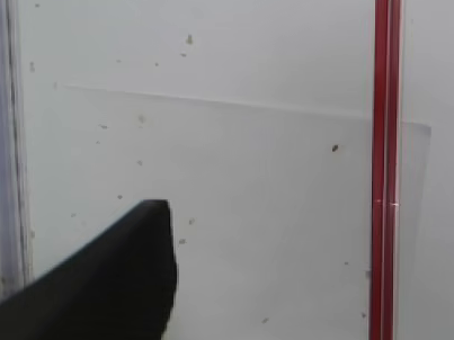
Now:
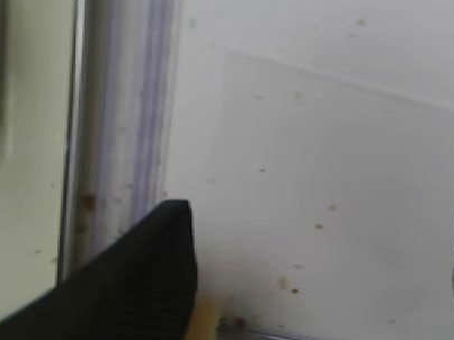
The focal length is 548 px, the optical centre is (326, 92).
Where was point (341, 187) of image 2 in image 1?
[198, 199]
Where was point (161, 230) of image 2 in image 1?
on the gripper
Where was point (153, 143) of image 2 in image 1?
[13, 186]
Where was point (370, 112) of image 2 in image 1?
[211, 124]
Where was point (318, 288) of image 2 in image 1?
[192, 301]
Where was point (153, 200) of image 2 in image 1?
[21, 243]
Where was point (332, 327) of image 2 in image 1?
[212, 336]
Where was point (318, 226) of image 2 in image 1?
[182, 241]
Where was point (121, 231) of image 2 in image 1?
out of view
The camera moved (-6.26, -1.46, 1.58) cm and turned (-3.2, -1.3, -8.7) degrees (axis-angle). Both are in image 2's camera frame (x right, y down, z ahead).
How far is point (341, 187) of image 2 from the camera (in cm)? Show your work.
Match in image 1: (198, 199)
Lens distortion: small
Corrected for the turn = (198, 199) rotated by (3.2, 1.3, 8.7) degrees = (200, 148)
Parallax in x = 200 - 341 = -141 px
Pixels from centre = 200 - 326 = -126 px
Depth = (focal length × move right - pixels from centre × move ahead) / parallax = (548 × (-6.26) - (-126) × 1.58) / (-141) = (-3430.48 - (-199.08)) / (-141) = -3231.4 / (-141) = 22.9 cm
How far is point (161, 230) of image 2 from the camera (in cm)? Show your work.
Match in image 1: it moves with the camera, so can't triangulate
Depth ≈ 10.1 cm
